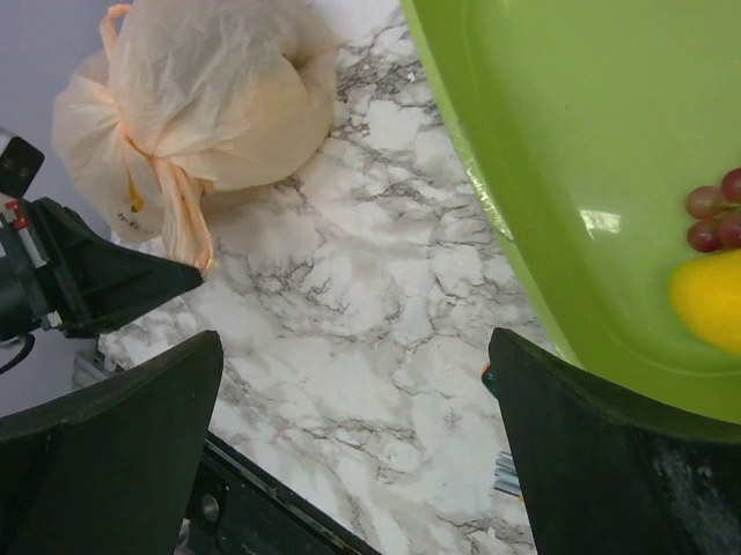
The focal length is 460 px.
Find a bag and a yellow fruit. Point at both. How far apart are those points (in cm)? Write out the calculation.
Bag: at (210, 97), depth: about 32.5 cm
Yellow fruit: at (706, 283), depth: about 22.4 cm
Gap in the image plane: about 31.4 cm
Depth gap = 32.5 - 22.4 = 10.1 cm
Straight-line distance = sqrt(gap in the image plane^2 + depth gap^2) = sqrt(31.4^2 + 10.1^2) = 33.0 cm
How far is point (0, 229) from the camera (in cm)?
30.0
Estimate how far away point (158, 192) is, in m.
0.365
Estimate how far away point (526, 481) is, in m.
0.114
